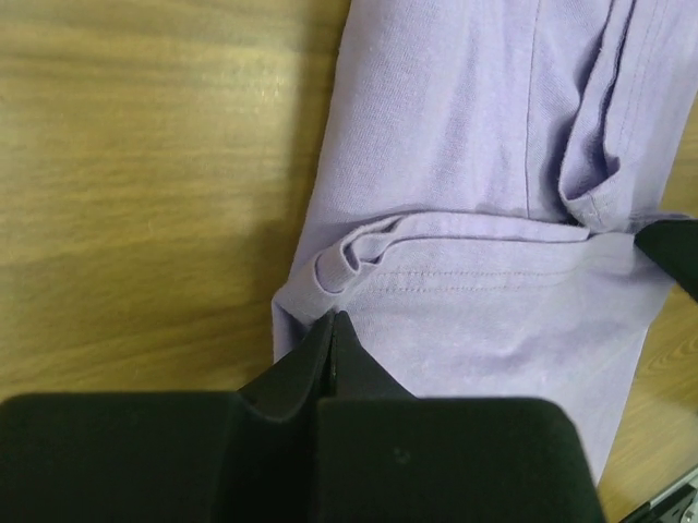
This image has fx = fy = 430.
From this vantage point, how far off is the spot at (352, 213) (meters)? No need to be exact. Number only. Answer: 0.14
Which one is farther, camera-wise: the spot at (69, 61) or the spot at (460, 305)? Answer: spot at (460, 305)
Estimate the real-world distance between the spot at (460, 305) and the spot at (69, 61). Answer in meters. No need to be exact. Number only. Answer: 0.15
